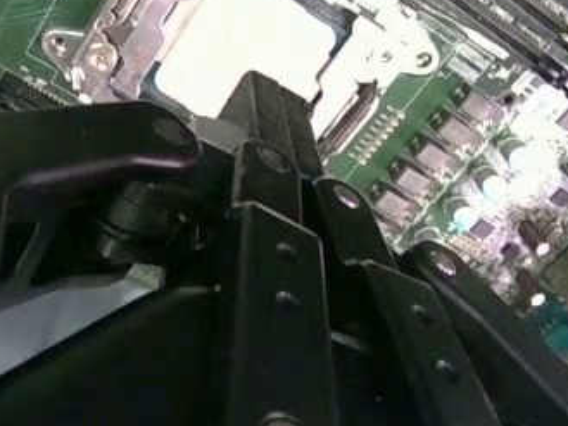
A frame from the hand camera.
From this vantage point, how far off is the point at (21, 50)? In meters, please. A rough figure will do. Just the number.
0.20

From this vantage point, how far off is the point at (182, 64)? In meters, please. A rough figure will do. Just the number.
0.20

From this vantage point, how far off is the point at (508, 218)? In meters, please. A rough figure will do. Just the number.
0.25

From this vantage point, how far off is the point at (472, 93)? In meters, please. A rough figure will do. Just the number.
0.21

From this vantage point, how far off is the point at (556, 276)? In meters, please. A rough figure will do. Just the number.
0.25

